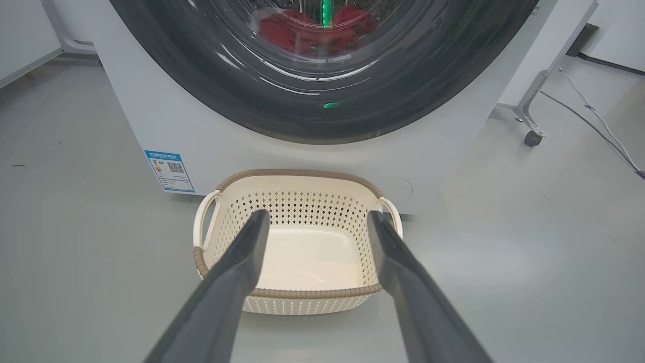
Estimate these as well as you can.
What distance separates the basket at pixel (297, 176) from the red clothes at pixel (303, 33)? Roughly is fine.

The estimated distance from the red clothes at pixel (303, 33) to the basket at pixel (297, 176) is 23 centimeters.

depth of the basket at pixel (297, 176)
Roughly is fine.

Relative to the camera, the basket at pixel (297, 176) sits at a depth of 44 centimeters.

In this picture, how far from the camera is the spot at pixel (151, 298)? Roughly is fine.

The range from the camera to the spot at pixel (151, 298) is 40 centimeters.

